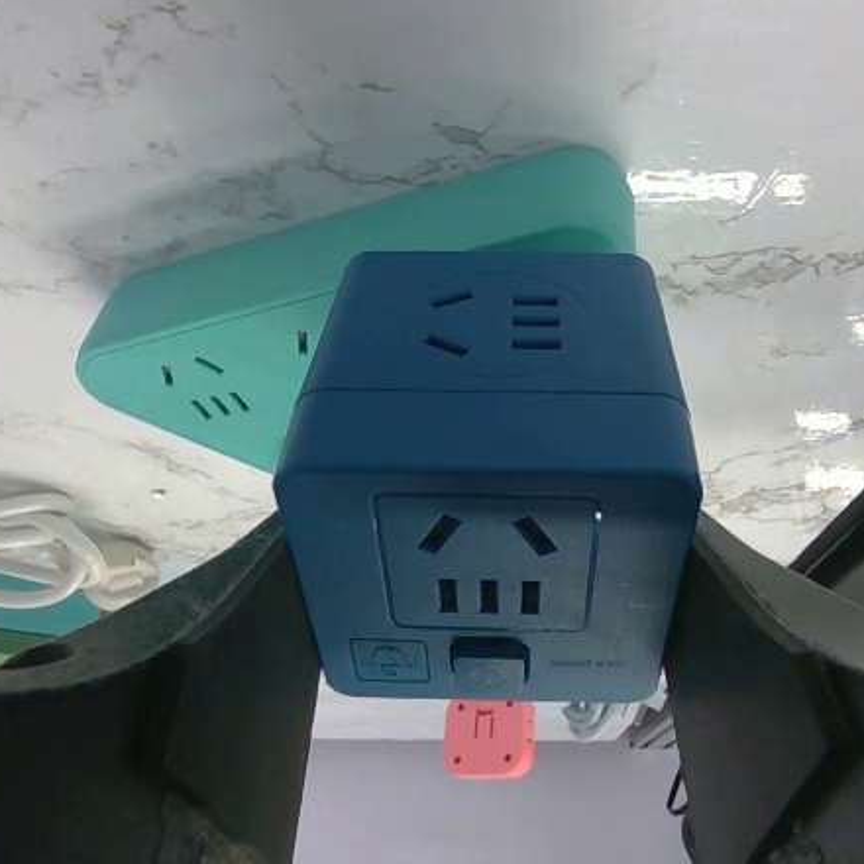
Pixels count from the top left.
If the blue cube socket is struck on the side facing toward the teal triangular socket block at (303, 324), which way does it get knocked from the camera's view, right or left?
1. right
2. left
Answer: 1.
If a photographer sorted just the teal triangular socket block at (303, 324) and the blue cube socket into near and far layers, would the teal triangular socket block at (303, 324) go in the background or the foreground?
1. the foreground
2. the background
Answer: 2.
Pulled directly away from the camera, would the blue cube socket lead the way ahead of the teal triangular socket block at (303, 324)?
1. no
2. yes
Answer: 1.
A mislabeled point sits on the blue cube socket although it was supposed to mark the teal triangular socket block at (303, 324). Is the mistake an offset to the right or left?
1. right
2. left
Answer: 1.
